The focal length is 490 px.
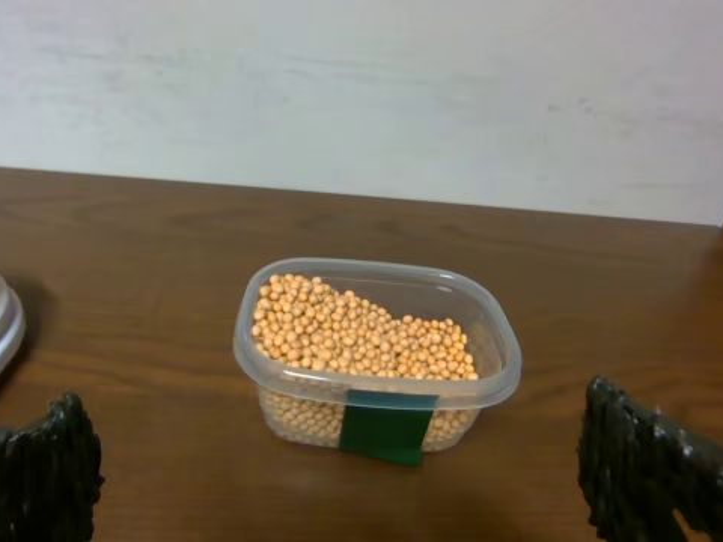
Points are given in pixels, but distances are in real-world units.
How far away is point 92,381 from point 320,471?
16.1 centimetres

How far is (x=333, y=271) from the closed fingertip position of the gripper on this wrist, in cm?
23.9

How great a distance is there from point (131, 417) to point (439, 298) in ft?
0.697

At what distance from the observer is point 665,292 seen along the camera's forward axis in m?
0.501

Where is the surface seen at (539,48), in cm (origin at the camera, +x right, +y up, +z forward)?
(19.7, 24.7, 55.4)

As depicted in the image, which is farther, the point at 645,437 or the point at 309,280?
the point at 309,280

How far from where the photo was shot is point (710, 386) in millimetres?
386

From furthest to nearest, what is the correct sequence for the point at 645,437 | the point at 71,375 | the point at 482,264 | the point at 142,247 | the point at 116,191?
1. the point at 116,191
2. the point at 482,264
3. the point at 142,247
4. the point at 71,375
5. the point at 645,437

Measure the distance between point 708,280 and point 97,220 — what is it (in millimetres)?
642

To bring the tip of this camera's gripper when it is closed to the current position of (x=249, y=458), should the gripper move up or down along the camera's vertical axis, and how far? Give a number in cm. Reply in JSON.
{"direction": "down", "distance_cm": 7.4}

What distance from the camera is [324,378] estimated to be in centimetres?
23.8

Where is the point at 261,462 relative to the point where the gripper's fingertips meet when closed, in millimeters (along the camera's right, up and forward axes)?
(-51, -76, 182)

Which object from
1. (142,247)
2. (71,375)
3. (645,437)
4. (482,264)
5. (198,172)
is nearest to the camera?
(645,437)

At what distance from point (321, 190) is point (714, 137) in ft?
1.604

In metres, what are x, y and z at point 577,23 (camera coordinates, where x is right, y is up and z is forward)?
(0.235, 0.270, 0.545)

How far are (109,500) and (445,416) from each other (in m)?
0.182

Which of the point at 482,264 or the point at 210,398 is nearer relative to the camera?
the point at 210,398

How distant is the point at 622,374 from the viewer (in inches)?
15.17

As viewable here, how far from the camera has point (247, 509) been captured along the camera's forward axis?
252 millimetres

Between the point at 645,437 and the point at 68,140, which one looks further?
the point at 68,140

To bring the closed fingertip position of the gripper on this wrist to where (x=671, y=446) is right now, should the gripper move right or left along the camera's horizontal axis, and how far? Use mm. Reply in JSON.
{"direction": "right", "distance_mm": 51}

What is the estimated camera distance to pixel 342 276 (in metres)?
0.333

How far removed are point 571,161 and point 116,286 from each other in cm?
54.1

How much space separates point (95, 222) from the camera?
482mm

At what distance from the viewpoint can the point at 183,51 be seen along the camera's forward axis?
0.517 m

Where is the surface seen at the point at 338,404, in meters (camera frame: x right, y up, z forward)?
(-0.012, -0.066, 0.243)

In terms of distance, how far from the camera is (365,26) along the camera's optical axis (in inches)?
20.62
